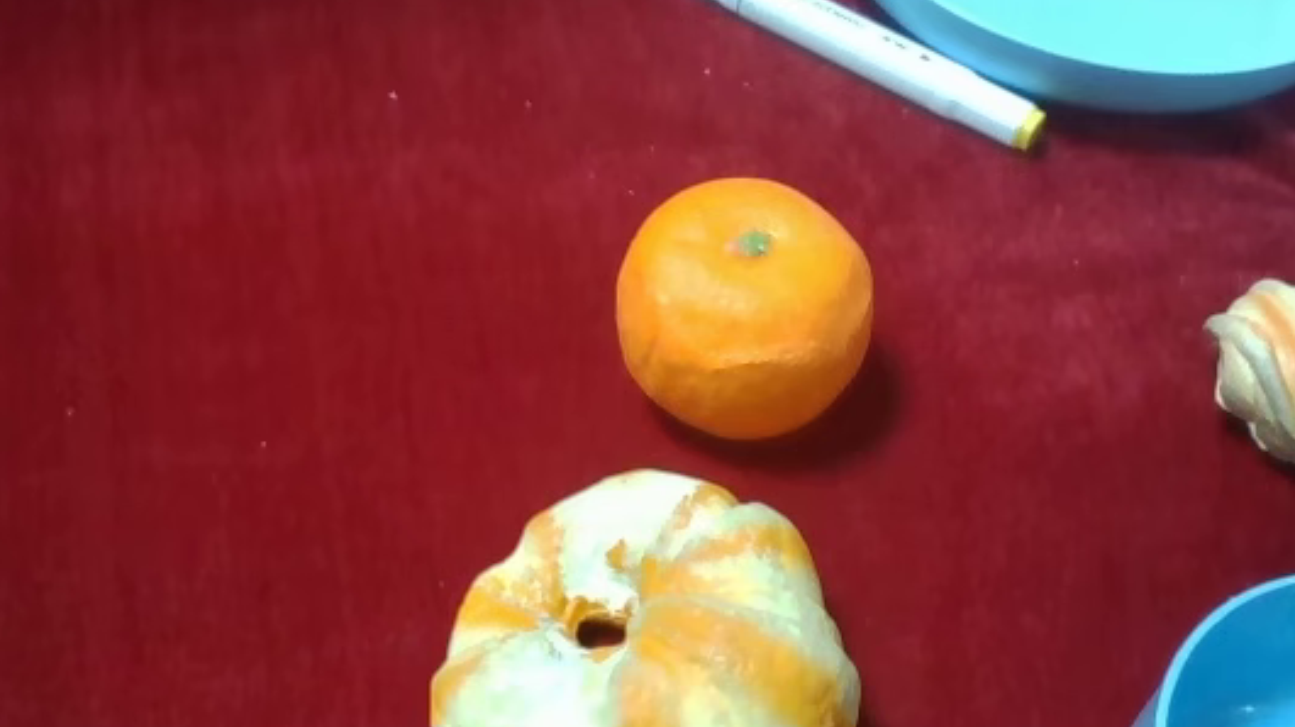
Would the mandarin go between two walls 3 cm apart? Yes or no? no
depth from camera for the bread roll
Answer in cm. 34.8 cm
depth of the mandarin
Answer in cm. 39.6 cm
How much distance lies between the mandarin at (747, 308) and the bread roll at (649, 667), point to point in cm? 10.7 cm
